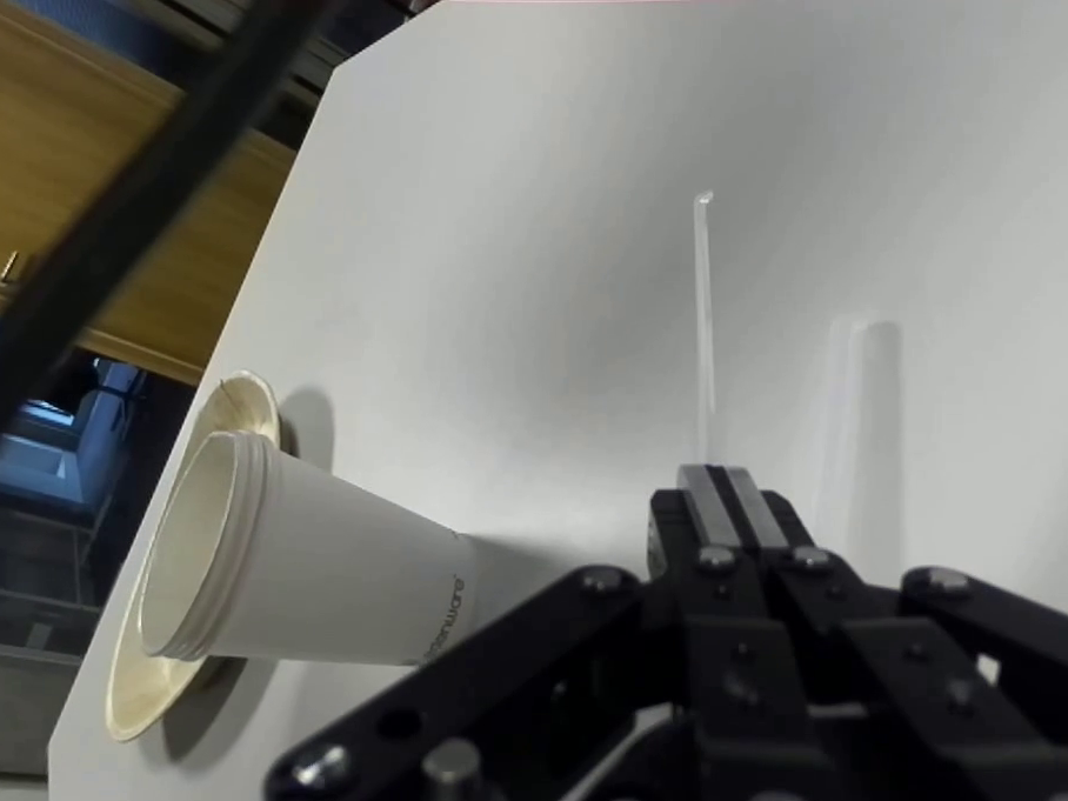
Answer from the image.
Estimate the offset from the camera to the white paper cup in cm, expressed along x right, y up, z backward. (-8.1, -4.7, -25.3)
